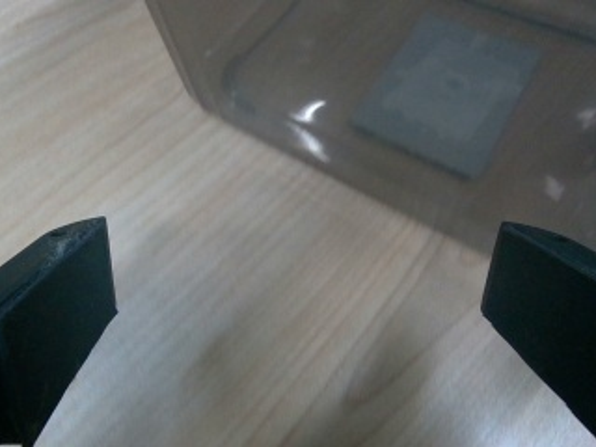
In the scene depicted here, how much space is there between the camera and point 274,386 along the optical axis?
12.0 cm

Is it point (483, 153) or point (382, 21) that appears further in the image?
point (382, 21)

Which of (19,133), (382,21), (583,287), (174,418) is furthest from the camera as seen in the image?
(382,21)

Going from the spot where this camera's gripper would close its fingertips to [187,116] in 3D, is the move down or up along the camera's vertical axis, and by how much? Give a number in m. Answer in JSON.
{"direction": "up", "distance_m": 0.052}

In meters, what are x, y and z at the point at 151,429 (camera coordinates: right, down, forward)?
(-0.043, 0.060, 0.114)

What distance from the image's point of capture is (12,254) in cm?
13.6

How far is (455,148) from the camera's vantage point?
0.518ft

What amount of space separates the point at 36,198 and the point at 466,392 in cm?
16.2

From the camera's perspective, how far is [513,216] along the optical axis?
139 millimetres

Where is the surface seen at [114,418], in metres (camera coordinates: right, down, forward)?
(-0.055, 0.058, 0.115)

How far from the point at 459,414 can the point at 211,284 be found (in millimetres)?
83

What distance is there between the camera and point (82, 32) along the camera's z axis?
186 millimetres

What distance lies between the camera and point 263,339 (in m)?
0.13

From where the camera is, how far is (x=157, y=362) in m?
0.12

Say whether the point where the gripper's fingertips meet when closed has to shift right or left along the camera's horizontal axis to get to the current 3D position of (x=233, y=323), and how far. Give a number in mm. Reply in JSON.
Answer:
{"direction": "left", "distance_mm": 20}

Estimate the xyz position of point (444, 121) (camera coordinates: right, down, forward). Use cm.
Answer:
(5.7, -4.0, 16.4)

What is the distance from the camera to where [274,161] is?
15.5cm

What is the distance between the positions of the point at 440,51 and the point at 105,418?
18.9 centimetres

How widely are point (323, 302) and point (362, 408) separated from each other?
33mm

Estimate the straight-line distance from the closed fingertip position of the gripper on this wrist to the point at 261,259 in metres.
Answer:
0.03

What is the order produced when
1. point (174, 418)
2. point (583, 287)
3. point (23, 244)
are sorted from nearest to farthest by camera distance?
point (583, 287) < point (174, 418) < point (23, 244)

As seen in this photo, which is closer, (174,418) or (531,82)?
(174,418)

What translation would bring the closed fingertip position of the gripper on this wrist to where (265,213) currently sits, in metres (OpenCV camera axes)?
(-0.011, -0.011, 0.031)

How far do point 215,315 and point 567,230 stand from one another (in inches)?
4.51

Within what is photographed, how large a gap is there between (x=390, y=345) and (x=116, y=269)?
0.307 feet

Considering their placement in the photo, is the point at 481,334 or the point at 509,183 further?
the point at 509,183

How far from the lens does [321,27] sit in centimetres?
18.6
